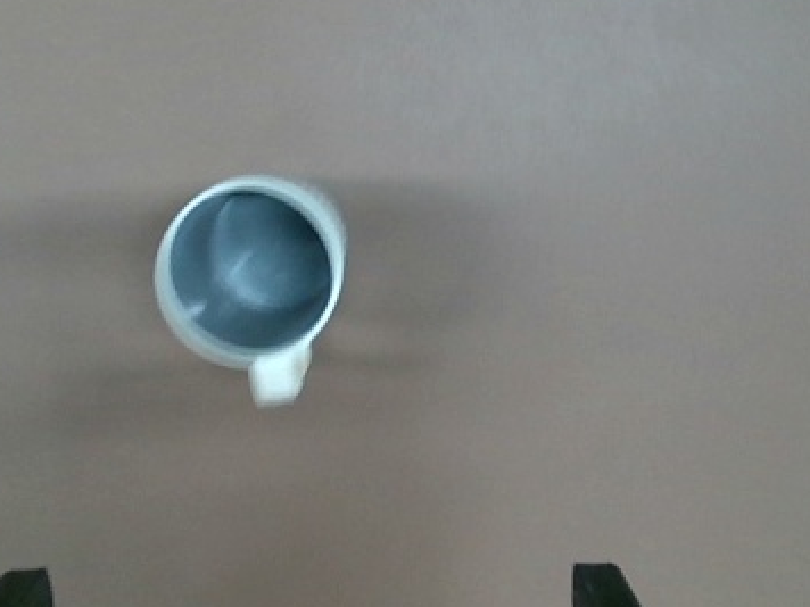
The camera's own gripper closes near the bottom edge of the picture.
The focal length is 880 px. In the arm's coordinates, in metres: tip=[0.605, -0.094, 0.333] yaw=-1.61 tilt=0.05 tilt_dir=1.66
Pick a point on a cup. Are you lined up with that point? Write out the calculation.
Cup: pixel (253, 255)
Going straight down, the gripper lands at: (377, 295)
Error right in the picture ≈ -0.067 m
Error up in the picture ≈ 0.023 m
Picture right, in the arm's axes = (cos(yaw), sin(yaw)) = (cos(-1.61), sin(-1.61)) = (-0.039, -0.999)
Picture up, in the arm's axes = (-sin(yaw), cos(yaw)) = (0.999, -0.039)
Move = error right * picture right + error up * picture up = -0.067 * (-0.039, -0.999) + 0.023 * (0.999, -0.039) = (0.026, 0.066) m
New position = tip + move = (0.605, -0.094) + (0.026, 0.066) = (0.631, -0.028) m
Length of the move = sqrt(0.026^2 + 0.066^2) = 0.071 m
Lined up (within 0.02 m)? 0.071 >= 0.02, so no
